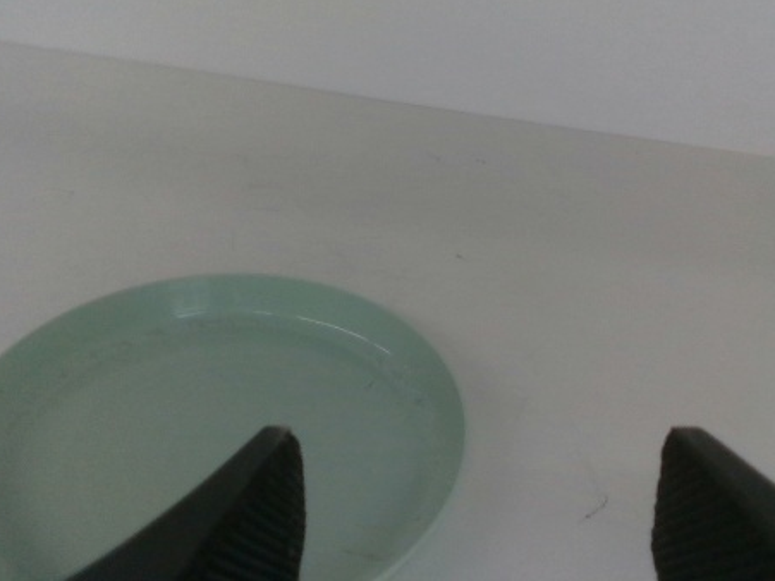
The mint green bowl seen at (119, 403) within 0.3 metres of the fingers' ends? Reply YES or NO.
YES

